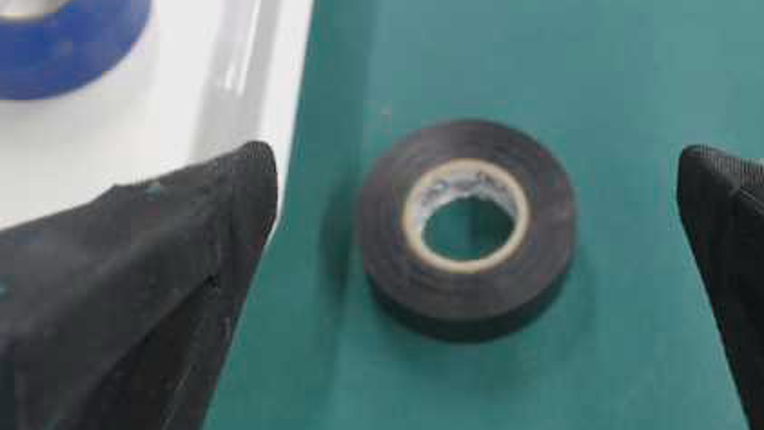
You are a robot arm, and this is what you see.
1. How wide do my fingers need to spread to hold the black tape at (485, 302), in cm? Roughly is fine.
6 cm
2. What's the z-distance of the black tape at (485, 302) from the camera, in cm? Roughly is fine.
33 cm
